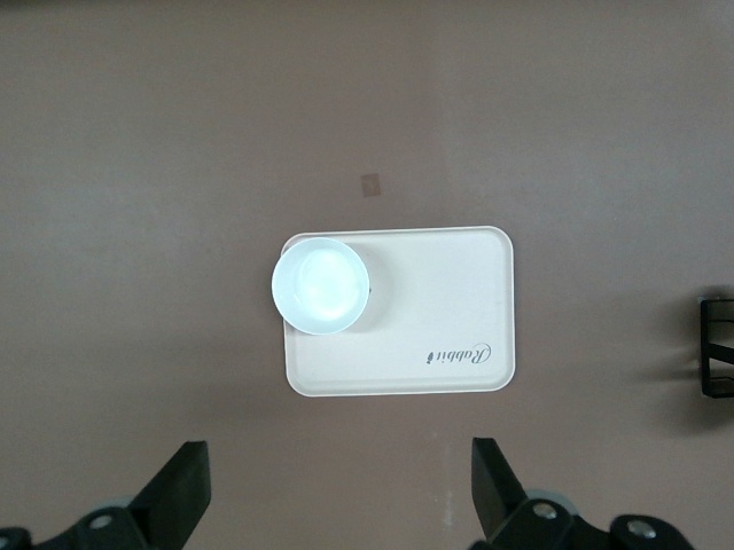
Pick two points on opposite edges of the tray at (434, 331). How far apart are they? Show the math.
Actual span ≈ 21.9 cm
Edge pixels: (395, 230), (402, 393)
Span in pixels = √((402 − 395)² + (393 − 230)²) = 163 px
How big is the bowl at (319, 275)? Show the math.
Actual span ≈ 12.1 cm
Edge pixels: (320, 237), (320, 334)
Span in pixels = 334 − 237 = 97 px
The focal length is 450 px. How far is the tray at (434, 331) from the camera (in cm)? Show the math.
Depth = focal length × actual span ÷ span in pixels = 450 × 21.9 ÷ 163 = 60.5 cm
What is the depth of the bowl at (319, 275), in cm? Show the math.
Depth = focal length × actual span ÷ span in pixels = 450 × 12.1 ÷ 97 = 56.1 cm
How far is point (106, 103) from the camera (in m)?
0.589
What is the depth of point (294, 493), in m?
0.613
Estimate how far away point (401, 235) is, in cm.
58.9
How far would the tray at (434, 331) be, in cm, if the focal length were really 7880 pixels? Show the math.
Depth = focal length × actual span ÷ span in pixels = 7880 × 21.9 ÷ 163 = 1058.7 cm
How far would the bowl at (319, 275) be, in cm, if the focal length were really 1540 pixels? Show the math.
Depth = focal length × actual span ÷ span in pixels = 1540 × 12.1 ÷ 97 = 192.1 cm
